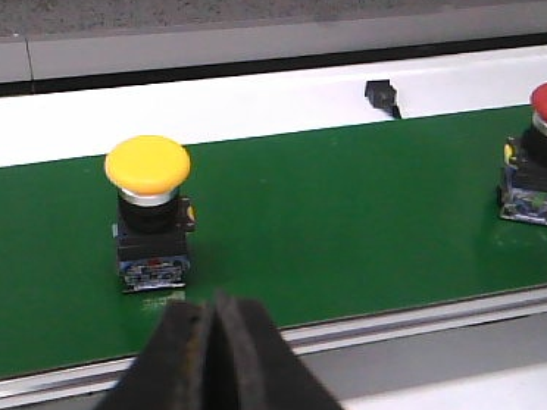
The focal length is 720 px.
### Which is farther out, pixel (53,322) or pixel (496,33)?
Pixel (496,33)

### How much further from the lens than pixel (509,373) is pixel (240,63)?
~21.0 cm

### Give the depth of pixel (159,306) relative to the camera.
~35.2 cm

